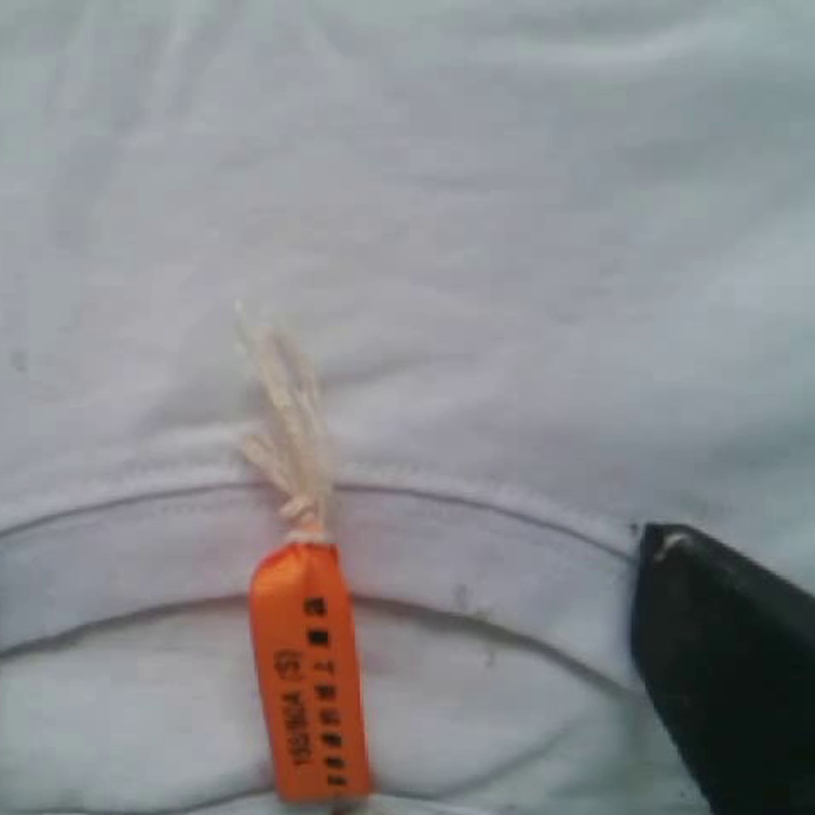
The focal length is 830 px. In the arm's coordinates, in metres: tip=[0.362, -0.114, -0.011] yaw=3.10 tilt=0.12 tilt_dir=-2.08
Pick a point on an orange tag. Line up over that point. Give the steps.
Orange tag: pixel (303, 612)
Spot straight below the gripper: (308, 593)
Gap right in the picture ≈ -0.002 m
Gap up in the picture ≈ 0.002 m
Picture right, in the arm's axes = (cos(yaw), sin(yaw)) = (cos(3.10), sin(3.10)) = (-0.999, 0.042)
Picture up, in the arm's axes = (-sin(yaw), cos(yaw)) = (-0.042, -0.999)
Move = gap right · picture right + gap up · picture up = -0.002 · (-0.999, 0.042) + 0.002 · (-0.042, -0.999) = (0.002, -0.002) m
New position = tip + move = (0.362, -0.114) + (0.002, -0.002) = (0.364, -0.116) m
Distance to move = √(0.002² + (-0.002)²) = 0.003 m
Lined up to begin with (within 0.02 m)? 0.003 < 0.02, so yes
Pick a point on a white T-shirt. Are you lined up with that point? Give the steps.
White T-shirt: pixel (540, 224)
Spot straight below the gripper: (308, 593)
Gap right in the picture ≈ 0.032 m
Gap up in the picture ≈ 0.051 m
Picture right, in the arm's axes = (cos(yaw), sin(yaw)) = (cos(3.10), sin(3.10)) = (-0.999, 0.042)
Picture up, in the arm's axes = (-sin(yaw), cos(yaw)) = (-0.042, -0.999)
Move = gap right · picture right + gap up · picture up = 0.032 · (-0.999, 0.042) + 0.051 · (-0.042, -0.999) = (-0.034, -0.050) m
New position = tip + move = (0.362, -0.114) + (-0.034, -0.050) = (0.328, -0.164) m
Distance to move = √((-0.034)² + (-0.050)²) = 0.060 m
Lined up (within 0.02 m)? 0.060 ≥ 0.02, so no
